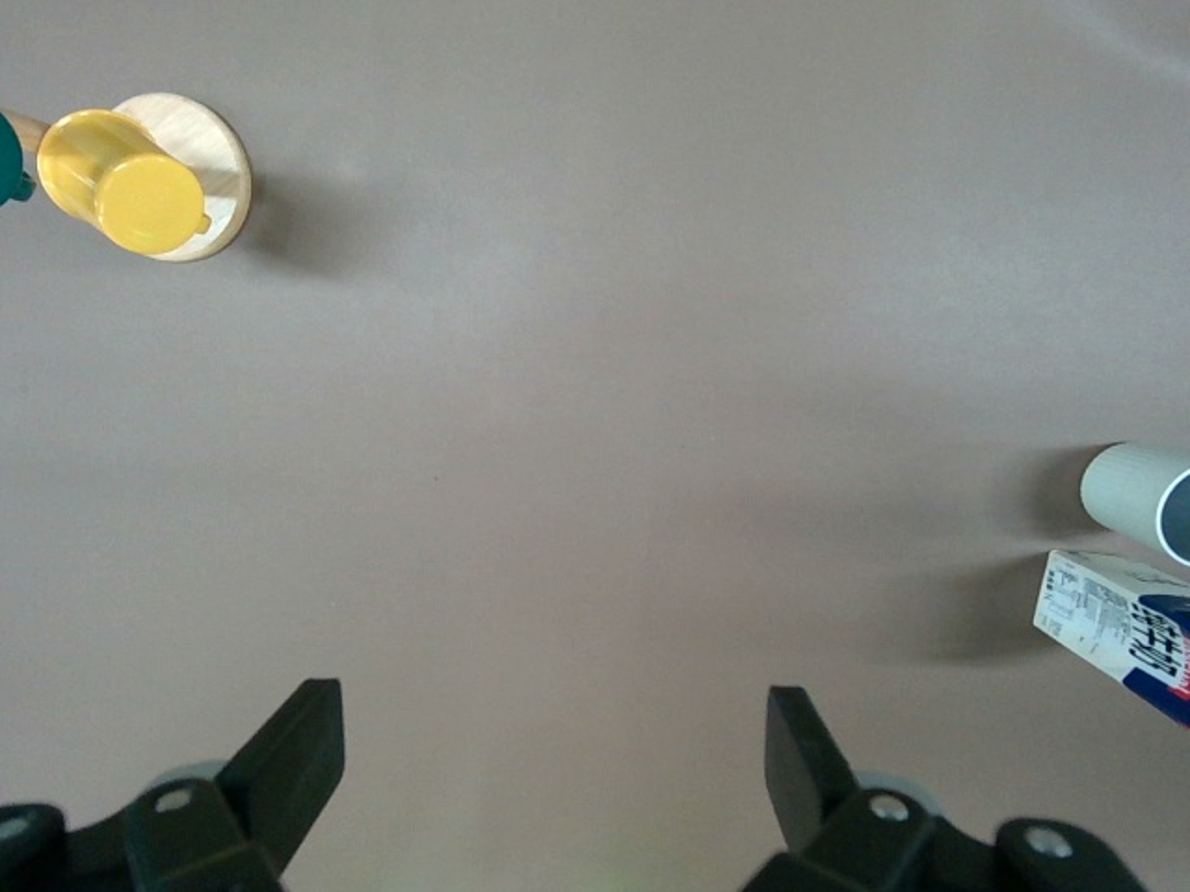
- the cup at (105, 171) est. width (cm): 6.6
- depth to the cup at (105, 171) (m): 0.439
